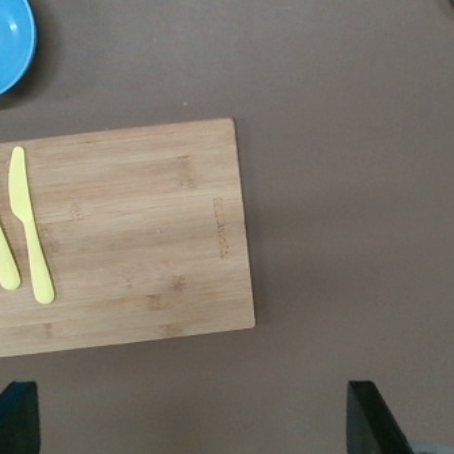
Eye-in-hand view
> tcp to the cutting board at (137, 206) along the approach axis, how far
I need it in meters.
Still 0.406 meters.
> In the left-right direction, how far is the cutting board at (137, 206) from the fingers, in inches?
Probably 3.5 inches to the left.
